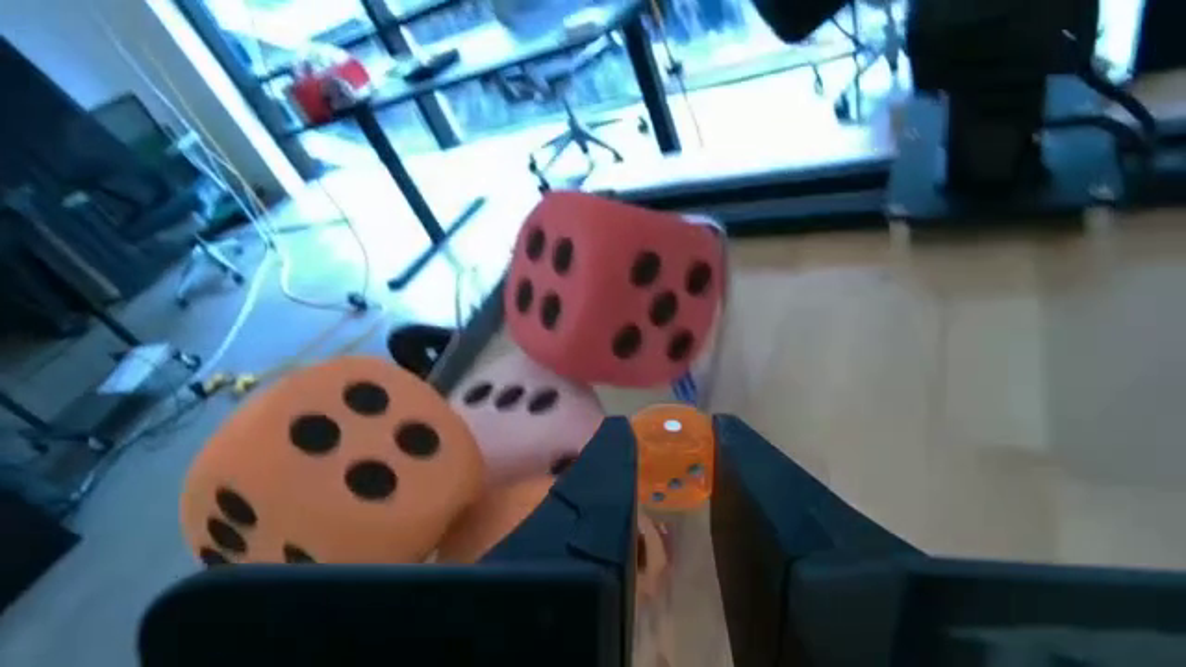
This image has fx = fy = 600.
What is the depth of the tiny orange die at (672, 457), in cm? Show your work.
True size ~ 1.9 cm
Edge pixels: (672, 404), (672, 512)
Size in pixels = 512 - 404 = 108 px
Depth = focal length * true size / size in pixels = 600 * 1.9 / 108 = 10.6 cm
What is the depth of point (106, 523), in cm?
213.9
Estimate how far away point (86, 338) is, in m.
3.421
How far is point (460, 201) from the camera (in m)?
3.353
